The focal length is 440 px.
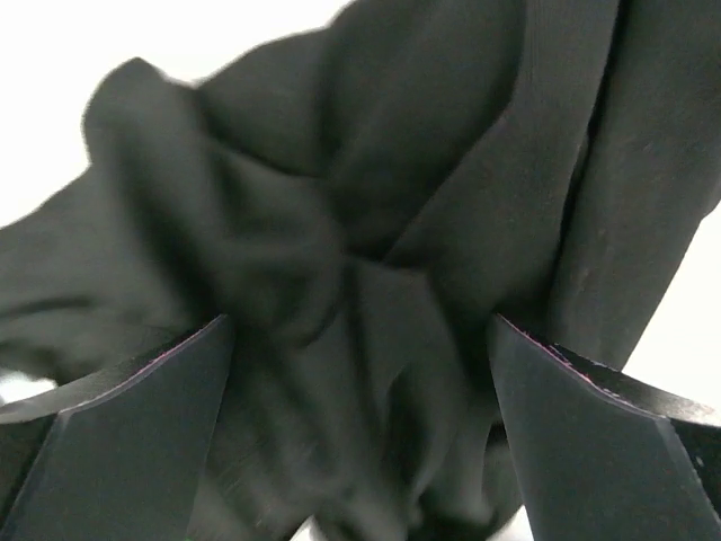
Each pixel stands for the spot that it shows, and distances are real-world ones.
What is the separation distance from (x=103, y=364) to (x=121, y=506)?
9.2cm

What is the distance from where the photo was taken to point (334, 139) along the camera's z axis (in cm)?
12.8

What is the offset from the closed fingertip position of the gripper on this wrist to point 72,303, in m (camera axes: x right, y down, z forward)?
(-0.102, -0.008, 0.007)

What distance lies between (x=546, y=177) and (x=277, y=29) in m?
0.100

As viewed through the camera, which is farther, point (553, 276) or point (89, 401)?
point (553, 276)

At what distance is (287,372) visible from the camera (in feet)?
0.454

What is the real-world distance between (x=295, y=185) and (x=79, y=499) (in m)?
0.089

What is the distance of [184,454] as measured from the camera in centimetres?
11.0

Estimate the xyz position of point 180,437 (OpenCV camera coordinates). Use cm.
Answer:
(-4.5, 4.0, 10.8)

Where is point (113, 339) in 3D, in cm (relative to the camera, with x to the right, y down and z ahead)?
(-8.9, 2.3, 15.6)

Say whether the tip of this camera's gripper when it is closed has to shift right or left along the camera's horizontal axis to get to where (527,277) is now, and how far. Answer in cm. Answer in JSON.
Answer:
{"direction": "right", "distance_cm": 5.1}

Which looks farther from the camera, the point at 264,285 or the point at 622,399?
the point at 264,285

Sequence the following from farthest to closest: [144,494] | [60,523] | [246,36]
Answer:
1. [246,36]
2. [144,494]
3. [60,523]

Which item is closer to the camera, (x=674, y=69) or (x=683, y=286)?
(x=674, y=69)

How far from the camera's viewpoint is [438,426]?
5.58 inches

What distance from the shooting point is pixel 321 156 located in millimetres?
129

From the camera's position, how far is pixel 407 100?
12.2 cm

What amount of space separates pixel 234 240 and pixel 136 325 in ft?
0.166

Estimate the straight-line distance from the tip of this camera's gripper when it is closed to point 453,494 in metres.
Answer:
0.069

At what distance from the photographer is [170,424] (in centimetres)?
10.3

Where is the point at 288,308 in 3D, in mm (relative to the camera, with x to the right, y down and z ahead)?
(-23, 10, 136)

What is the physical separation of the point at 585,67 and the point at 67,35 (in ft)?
0.557

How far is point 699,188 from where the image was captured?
124 mm

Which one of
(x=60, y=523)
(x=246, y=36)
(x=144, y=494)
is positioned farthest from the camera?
(x=246, y=36)

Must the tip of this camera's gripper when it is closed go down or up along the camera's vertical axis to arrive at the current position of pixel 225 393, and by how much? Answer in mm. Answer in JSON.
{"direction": "down", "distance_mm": 21}

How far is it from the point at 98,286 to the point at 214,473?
7.5 centimetres

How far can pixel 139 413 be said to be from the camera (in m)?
0.088
